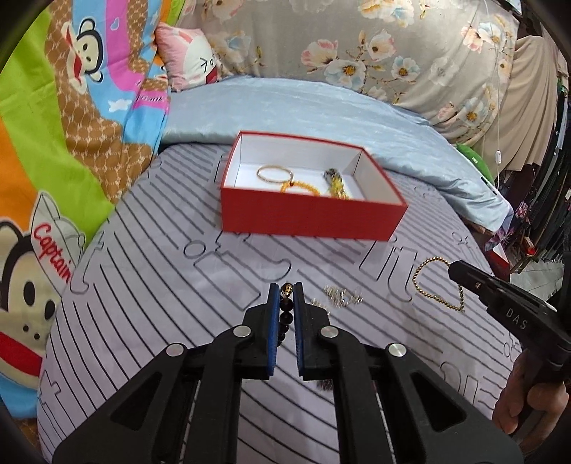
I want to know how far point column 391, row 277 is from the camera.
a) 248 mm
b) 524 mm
a
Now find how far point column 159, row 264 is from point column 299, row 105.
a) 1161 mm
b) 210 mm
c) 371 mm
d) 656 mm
d
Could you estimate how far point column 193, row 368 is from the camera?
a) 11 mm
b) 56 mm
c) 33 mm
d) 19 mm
b
